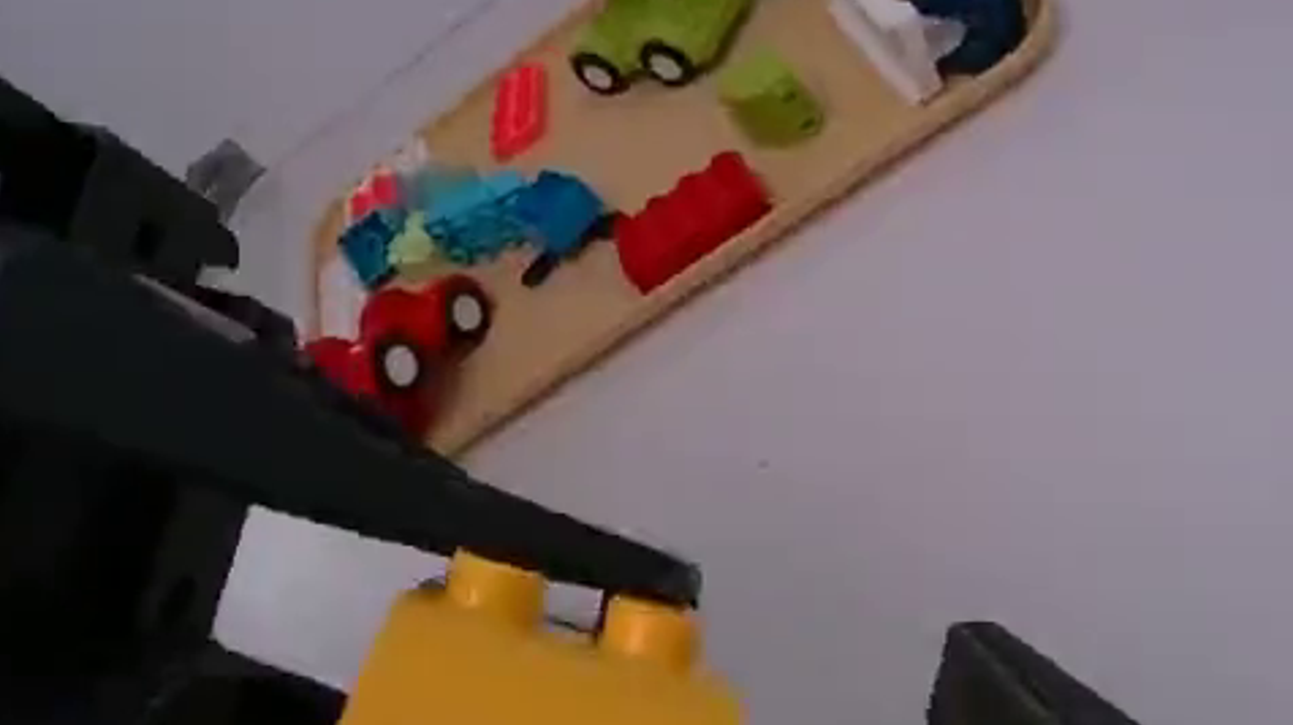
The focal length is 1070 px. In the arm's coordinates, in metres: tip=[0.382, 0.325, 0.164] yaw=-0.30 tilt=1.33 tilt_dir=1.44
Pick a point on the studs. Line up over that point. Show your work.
Studs: at (650, 631)
Spot straight below the gripper: (587, 688)
Error right in the image ≈ 0.006 m
Error up in the image ≈ 0.005 m
Image right, in the arm's axes = (cos(yaw), sin(yaw)) = (cos(-0.30), sin(-0.30)) = (0.955, -0.296)
Image up, in the arm's axes = (-sin(yaw), cos(yaw)) = (0.296, 0.955)
Move = error right × image right + error up × image up = 0.006 × (0.955, -0.296) + 0.005 × (0.296, 0.955) = (0.007, 0.003) m
Target = tip + move = (0.382, 0.325) + (0.007, 0.003) = (0.389, 0.328) m
Length of the move = √(0.007² + 0.003²) = 0.008 m
Lined up before moving (within 0.02 m)? 0.008 < 0.02, so yes
